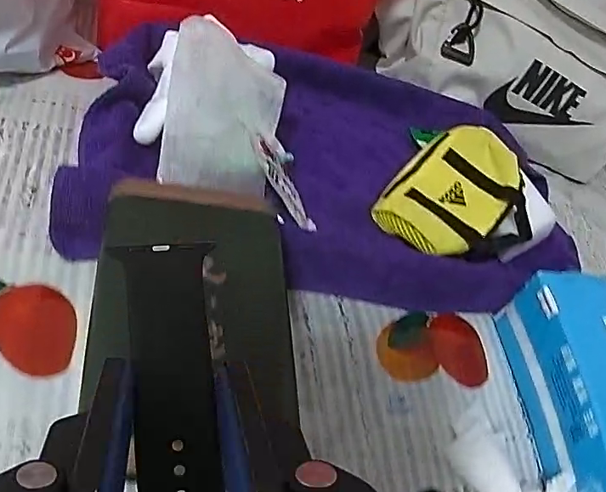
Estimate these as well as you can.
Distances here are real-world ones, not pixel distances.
I want to know how far point (237,263) is from point (221,152). Reply in plain English.
Answer: Somewhere around 0.109 metres.
Depth to point (391,12), please. Reply in plain English.
Answer: I'd estimate 0.459 metres.
Checking: how far is point (237,263) from my camera right now? Reply in plain English.
Answer: Looks like 0.214 metres.
Give an estimate of the distance between point (335,186) and point (513,78). Reply in plain English.
Answer: Close to 0.237 metres.
Estimate the distance between the camera and point (376,405). Reply in plain English.
Answer: It's 0.270 metres away.
Estimate the camera's range to point (221,152). Reply in plain English.
Answer: Its depth is about 0.301 metres.
Is point (160,265) nearer the camera than point (513,78) is?
Answer: Yes.
